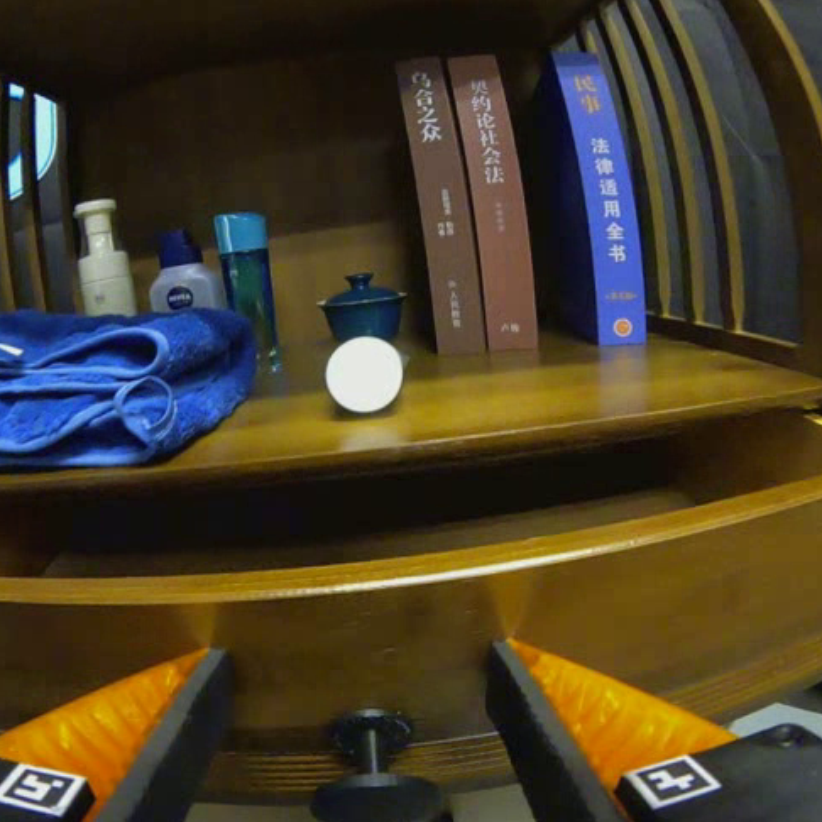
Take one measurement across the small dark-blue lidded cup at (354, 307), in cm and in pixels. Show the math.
True span ≈ 6.7 cm
Edge pixels: (320, 308), (403, 306)
Span in pixels = √((403 - 320)² + (308 - 306)²) = 83 px
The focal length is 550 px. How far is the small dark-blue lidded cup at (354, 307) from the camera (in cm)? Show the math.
Depth = focal length × true span / span in pixels = 550 × 6.7 / 83 = 44.4 cm
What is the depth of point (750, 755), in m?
0.058
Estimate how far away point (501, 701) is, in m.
0.121
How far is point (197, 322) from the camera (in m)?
0.280
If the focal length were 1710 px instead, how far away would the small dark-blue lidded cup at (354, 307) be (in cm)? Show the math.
Depth = focal length × true span / span in pixels = 1710 × 6.7 / 83 = 138.0 cm
